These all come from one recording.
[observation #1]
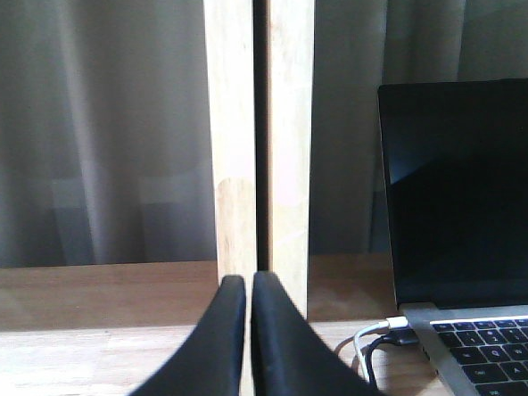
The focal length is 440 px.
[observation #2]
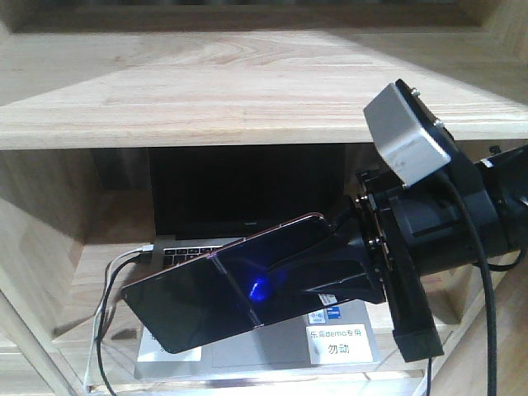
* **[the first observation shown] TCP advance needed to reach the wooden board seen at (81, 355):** 21 centimetres.
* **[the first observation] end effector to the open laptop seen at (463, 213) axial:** 29 centimetres.
